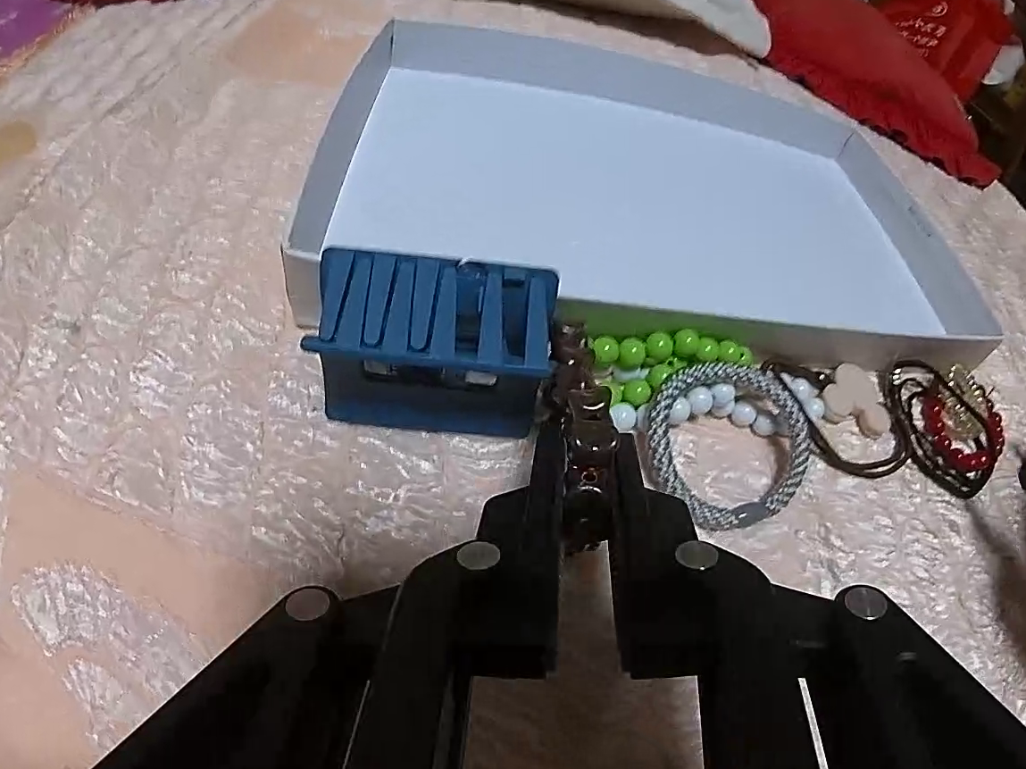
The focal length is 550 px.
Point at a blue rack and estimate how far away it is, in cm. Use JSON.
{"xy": [426, 343], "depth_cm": 12.3}
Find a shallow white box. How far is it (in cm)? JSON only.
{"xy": [679, 197], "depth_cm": 27.3}
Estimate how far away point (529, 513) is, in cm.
8.7
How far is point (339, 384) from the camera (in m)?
0.142
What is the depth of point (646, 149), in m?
0.298
